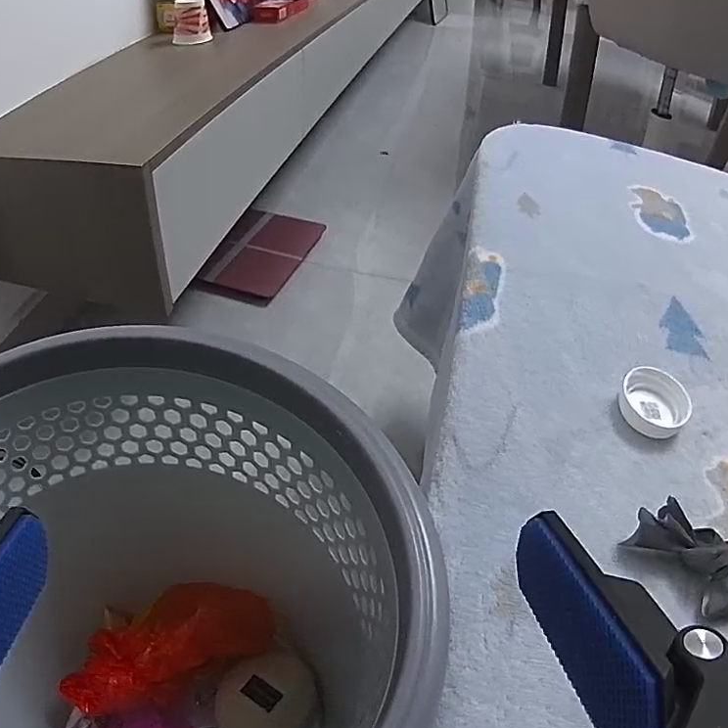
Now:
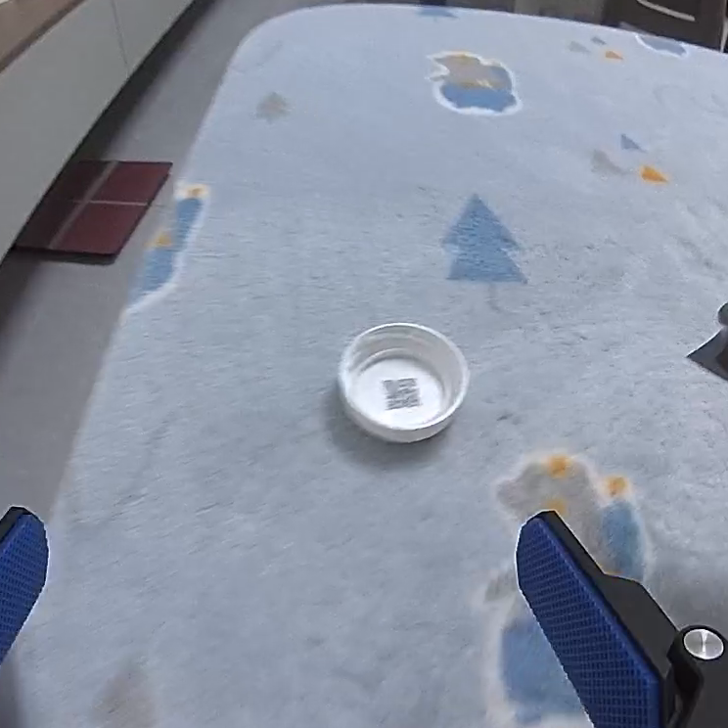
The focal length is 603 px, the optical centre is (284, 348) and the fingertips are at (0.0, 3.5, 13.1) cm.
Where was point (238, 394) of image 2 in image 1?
[557, 398]
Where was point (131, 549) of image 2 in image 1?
[508, 482]
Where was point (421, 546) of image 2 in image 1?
[671, 498]
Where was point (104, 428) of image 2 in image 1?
[473, 405]
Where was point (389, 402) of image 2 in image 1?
[645, 414]
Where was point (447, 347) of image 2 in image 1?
[678, 387]
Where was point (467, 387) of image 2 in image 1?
[691, 412]
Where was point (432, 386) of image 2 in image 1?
[666, 409]
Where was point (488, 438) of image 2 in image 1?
[698, 444]
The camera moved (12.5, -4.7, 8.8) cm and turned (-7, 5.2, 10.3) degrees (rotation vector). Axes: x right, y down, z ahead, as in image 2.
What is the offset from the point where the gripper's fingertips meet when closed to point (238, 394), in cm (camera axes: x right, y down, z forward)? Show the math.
Same point in image 1: (557, 398)
Lens distortion: too large to triangulate
Depth by eye: about 19.9 cm
Right of the camera = (x - centre x) * depth / focal length = (238 - 284) * 19.9 / 603 = -1.5 cm
Down from the camera = (y - centre y) * depth / focal length = (394 - 348) * 19.9 / 603 = 1.5 cm
Offset = (right, down, depth) - fingertips = (-1.5, 1.5, 19.9) - (0.0, 3.5, 13.1) = (-1.5, -2.0, 6.8) cm
Would the fingertips close on that exact spot? no
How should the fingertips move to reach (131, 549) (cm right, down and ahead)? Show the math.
Same point in image 1: (508, 482)
Lens distortion: too large to triangulate
Depth by eye: about 16.6 cm
Right of the camera: about -4.5 cm
Down from the camera: about 5.9 cm
Offset = (right, down, depth) - fingertips = (-4.5, 5.9, 16.6) - (0.0, 3.5, 13.1) = (-4.5, 2.4, 3.5) cm
Would the fingertips close on that exact spot? no
